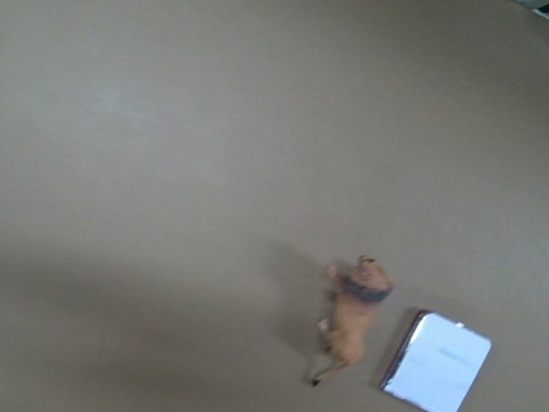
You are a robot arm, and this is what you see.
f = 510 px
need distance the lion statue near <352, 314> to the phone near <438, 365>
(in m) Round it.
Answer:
0.12
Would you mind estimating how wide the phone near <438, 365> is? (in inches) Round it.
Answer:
3
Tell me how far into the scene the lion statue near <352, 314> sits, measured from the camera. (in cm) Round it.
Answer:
42
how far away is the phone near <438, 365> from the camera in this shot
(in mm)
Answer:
467
